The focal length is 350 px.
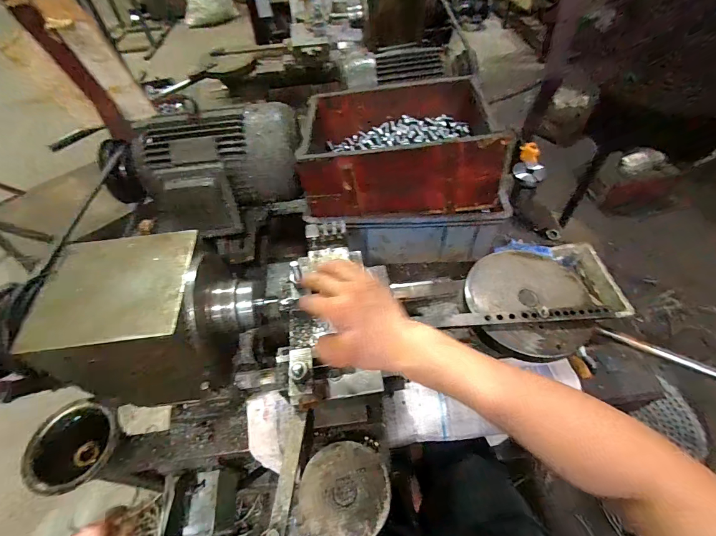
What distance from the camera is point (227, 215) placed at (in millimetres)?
644

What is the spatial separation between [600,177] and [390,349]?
1.92 meters

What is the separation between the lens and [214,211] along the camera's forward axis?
2.113ft

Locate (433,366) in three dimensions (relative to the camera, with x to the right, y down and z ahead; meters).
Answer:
(0.066, 0.087, 0.312)

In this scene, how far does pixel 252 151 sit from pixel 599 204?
1872 millimetres

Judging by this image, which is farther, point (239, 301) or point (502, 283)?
point (502, 283)

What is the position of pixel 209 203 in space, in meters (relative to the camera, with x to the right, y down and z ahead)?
(-0.266, -0.116, 0.636)

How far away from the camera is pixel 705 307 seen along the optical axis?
1.39m

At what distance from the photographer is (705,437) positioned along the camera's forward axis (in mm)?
1183

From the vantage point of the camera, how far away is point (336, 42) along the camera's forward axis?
1.25 metres

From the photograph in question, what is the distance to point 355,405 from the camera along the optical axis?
1.488ft

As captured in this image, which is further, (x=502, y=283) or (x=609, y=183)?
(x=609, y=183)

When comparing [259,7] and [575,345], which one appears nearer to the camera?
[575,345]

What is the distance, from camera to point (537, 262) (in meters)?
0.60

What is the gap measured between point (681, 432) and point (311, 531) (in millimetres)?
1435

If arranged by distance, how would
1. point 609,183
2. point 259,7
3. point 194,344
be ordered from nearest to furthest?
point 194,344 → point 609,183 → point 259,7

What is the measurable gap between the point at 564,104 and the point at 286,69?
6.296 ft

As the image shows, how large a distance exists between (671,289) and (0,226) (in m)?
2.86

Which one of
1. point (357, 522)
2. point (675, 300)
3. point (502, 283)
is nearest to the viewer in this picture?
point (357, 522)

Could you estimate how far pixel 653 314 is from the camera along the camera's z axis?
5.240ft

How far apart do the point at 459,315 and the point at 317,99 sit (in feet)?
1.80

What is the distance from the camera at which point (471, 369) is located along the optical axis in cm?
30.7

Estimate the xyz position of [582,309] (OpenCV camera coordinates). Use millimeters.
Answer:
(332, 61, 525)
